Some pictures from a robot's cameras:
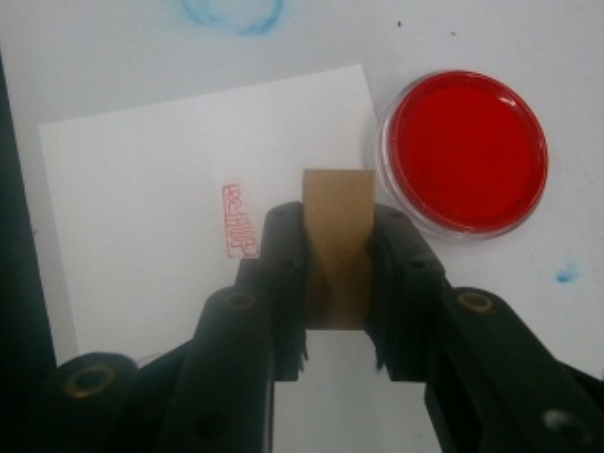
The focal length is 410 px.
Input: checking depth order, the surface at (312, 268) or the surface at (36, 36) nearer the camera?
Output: The surface at (312, 268).
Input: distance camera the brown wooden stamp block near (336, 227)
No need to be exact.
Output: 91 millimeters.
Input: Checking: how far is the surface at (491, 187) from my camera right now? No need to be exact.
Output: 183 millimeters.
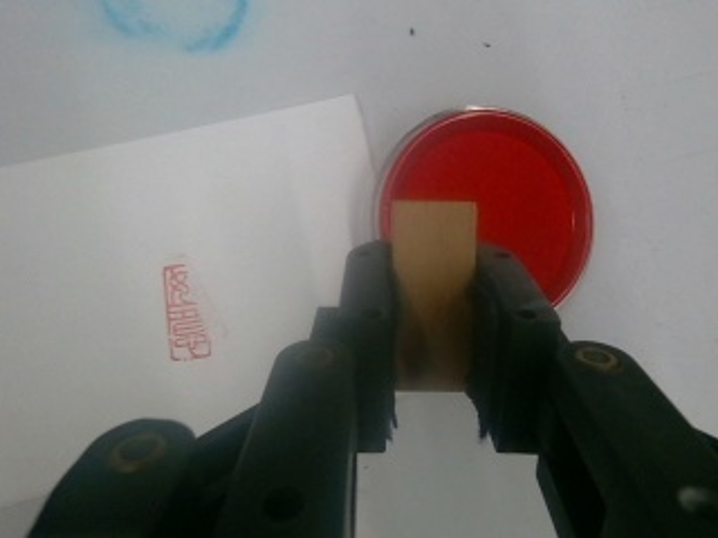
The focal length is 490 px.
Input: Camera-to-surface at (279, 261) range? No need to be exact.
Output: 171 millimeters.
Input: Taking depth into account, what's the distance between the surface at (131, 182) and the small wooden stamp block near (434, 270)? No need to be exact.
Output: 122 millimeters.
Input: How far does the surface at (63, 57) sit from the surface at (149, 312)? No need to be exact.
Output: 89 millimeters.
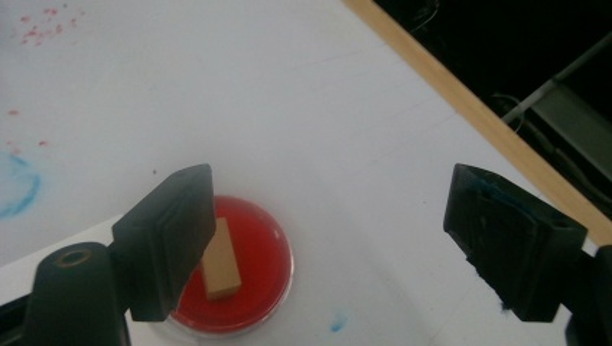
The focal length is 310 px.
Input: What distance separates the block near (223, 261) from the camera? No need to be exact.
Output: 148 millimeters.
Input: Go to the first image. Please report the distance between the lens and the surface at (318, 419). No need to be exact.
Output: 168 millimeters.
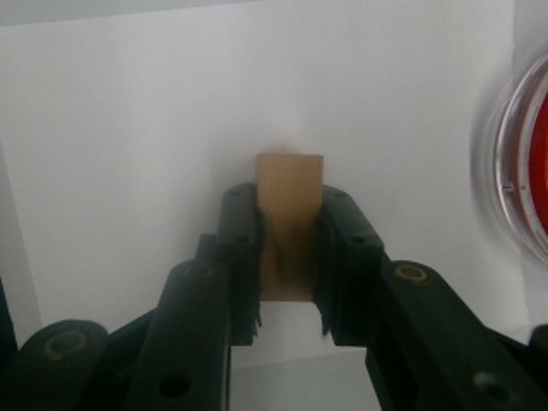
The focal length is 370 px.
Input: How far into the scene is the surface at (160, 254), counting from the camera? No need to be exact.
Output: 108 millimeters.
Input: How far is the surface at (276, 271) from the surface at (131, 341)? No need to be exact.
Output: 38 millimeters.
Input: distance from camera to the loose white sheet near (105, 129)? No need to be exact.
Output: 101 millimeters.
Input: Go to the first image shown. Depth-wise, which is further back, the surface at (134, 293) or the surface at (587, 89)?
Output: The surface at (587, 89).
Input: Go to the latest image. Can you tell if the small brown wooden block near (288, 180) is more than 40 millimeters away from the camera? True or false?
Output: True.
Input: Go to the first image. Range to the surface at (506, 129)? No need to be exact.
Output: 190 millimeters.
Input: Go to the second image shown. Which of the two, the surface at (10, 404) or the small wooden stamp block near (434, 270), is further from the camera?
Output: The surface at (10, 404).
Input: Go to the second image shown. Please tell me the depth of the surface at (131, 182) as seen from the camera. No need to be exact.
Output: 167 millimeters.
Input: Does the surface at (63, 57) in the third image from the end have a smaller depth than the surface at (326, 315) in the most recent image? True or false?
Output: False.
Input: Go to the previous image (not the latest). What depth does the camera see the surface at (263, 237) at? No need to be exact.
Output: 186 millimeters.
